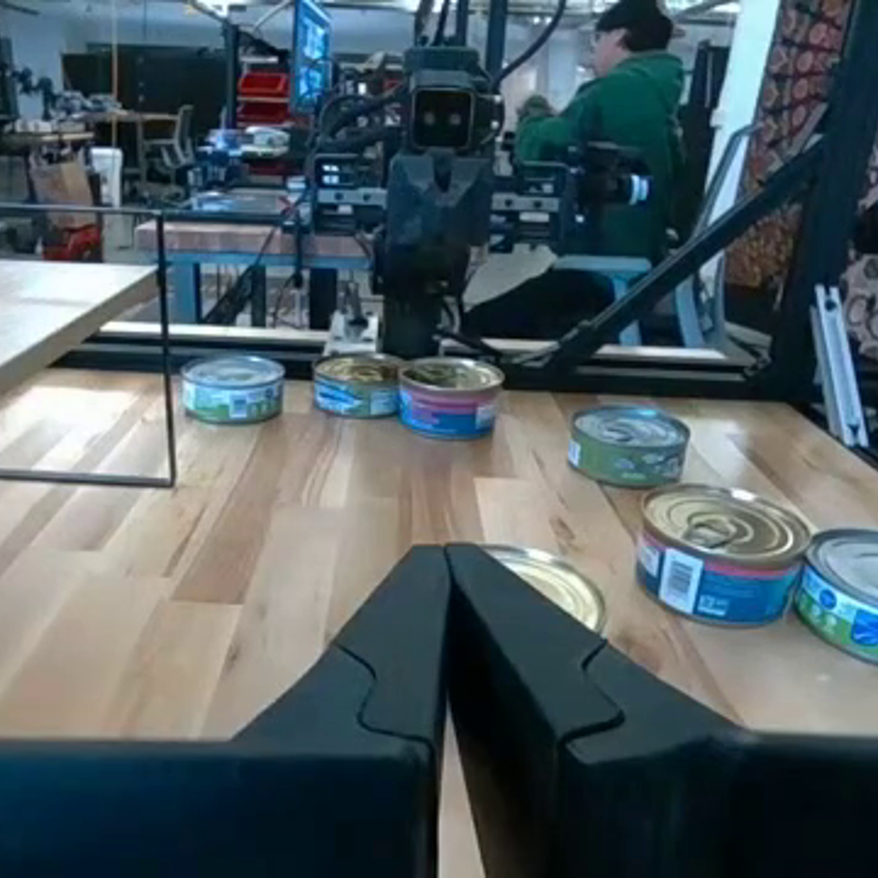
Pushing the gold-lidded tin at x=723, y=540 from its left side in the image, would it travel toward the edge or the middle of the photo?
The edge

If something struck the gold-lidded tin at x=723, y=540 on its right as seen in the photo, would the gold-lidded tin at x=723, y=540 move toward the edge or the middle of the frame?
The middle

